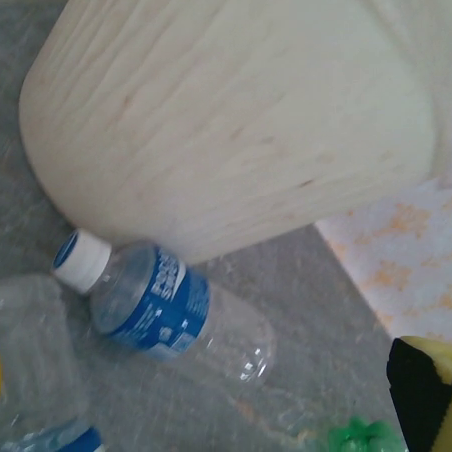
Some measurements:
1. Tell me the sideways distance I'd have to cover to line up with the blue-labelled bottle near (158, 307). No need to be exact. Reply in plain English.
That's 2 cm to the left.
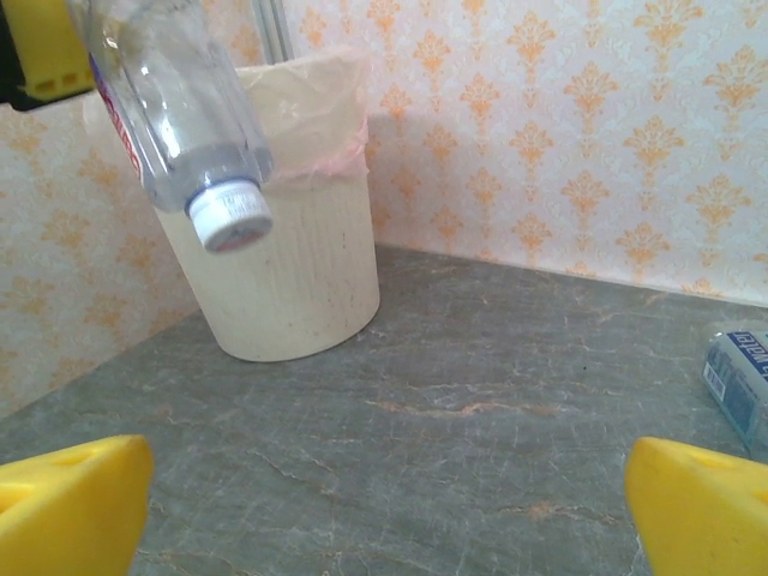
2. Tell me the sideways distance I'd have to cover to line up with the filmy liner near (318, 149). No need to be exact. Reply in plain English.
That's 7 cm to the left.
